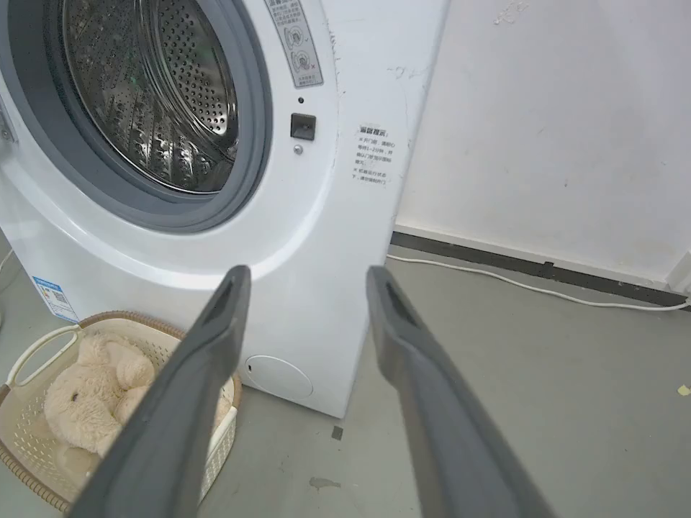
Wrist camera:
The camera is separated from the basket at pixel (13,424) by 392 millimetres.
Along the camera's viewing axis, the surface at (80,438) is 387 millimetres out.
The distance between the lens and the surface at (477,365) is 726 millimetres.
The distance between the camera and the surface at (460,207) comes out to 881 millimetres.
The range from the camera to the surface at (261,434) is 554 millimetres.
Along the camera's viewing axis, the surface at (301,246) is 366 millimetres out.
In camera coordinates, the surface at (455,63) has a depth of 701 millimetres.
